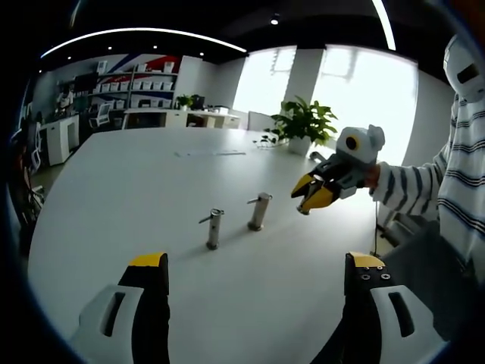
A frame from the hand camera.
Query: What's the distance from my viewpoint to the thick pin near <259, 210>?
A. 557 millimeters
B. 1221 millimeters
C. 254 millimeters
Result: C.
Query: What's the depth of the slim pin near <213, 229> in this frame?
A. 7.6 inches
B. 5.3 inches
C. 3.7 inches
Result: A.
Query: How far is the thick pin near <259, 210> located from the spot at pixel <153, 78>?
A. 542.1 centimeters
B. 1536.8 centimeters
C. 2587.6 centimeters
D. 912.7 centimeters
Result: A.
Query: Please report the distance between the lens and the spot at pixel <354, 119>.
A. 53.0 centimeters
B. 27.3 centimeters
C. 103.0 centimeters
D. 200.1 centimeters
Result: D.
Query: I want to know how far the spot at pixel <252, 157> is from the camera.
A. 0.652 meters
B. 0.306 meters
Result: A.
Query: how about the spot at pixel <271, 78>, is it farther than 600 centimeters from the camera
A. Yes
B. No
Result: B.
